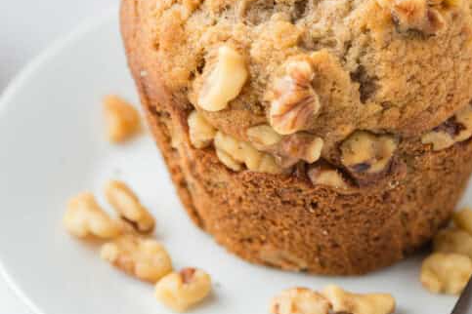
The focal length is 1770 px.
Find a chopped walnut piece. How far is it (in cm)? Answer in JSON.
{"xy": [293, 98], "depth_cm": 33.9}
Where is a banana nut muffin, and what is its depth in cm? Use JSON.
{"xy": [321, 61], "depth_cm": 34.5}
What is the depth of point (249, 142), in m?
0.353
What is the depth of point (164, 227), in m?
0.392
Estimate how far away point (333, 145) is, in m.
0.352
